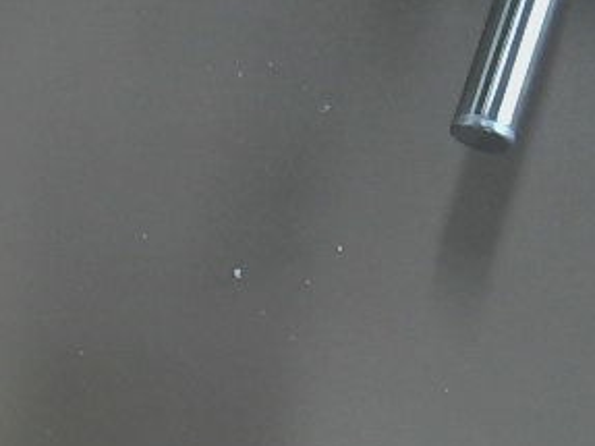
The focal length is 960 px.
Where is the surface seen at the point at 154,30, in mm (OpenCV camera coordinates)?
(-52, -69, 354)

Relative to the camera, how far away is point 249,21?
1.152 feet

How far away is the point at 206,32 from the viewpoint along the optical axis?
352 mm

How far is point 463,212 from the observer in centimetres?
33.7

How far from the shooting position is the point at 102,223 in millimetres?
347

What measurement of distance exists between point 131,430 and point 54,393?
3.2cm

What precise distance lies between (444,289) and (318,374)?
0.173 feet

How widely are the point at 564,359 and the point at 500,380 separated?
2.2 cm

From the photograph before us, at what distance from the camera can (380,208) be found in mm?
339

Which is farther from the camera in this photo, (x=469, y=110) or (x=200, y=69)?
(x=200, y=69)

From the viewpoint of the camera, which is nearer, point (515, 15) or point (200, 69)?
point (515, 15)

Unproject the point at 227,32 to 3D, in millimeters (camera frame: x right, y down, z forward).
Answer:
(-25, -68, 352)

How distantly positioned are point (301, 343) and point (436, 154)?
8.1cm

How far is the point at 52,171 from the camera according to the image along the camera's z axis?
0.351 metres

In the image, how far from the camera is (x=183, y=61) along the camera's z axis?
35.2 centimetres

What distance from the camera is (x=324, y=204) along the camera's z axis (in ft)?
1.119

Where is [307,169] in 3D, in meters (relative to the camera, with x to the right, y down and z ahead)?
(0.004, -0.019, 0.343)

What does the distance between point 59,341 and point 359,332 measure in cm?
10.9

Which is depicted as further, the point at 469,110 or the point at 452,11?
the point at 452,11

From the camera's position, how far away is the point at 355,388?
13.09 inches

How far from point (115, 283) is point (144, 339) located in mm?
23
